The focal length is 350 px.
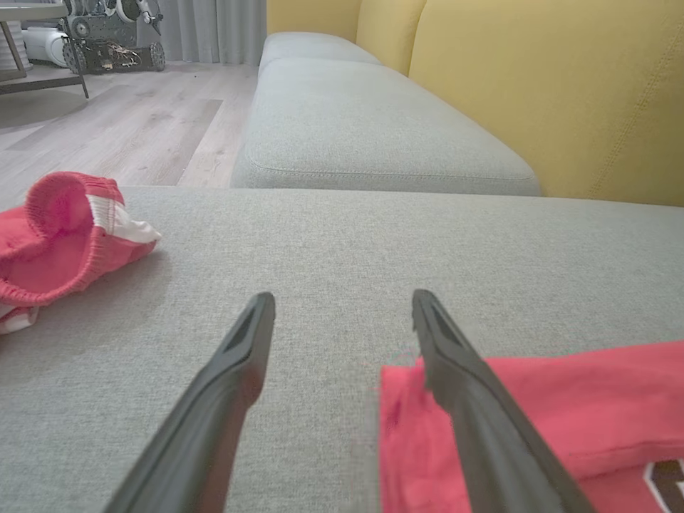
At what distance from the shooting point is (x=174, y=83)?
2472mm

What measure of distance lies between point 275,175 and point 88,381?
42.1 centimetres

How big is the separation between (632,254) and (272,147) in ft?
1.667

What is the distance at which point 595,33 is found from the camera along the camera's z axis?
1.915 feet

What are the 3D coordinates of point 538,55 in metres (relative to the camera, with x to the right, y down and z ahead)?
(0.402, -0.412, 0.713)

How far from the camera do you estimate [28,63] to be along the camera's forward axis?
2529 mm

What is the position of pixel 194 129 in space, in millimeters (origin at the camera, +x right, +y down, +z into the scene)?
(-710, -612, 1685)

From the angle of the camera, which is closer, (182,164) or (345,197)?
(345,197)

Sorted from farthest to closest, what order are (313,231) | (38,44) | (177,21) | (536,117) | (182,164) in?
(177,21) > (38,44) > (182,164) > (536,117) > (313,231)

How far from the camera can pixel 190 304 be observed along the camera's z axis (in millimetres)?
233

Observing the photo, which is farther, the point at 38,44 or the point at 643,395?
the point at 38,44

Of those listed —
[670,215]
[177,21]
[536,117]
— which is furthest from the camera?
[177,21]

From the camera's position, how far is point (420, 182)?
584mm

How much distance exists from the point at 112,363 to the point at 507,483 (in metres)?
0.211

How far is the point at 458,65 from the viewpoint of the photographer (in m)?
1.048

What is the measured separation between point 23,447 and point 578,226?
480 millimetres

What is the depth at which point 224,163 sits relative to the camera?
140.1 cm

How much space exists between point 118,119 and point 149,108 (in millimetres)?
219

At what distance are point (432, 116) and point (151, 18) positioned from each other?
116.54 inches

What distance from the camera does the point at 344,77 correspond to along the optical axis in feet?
3.496

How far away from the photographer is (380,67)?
4.563 ft

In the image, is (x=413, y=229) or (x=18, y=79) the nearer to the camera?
(x=413, y=229)

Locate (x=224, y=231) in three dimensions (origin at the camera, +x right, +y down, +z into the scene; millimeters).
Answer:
(-104, -22, 311)
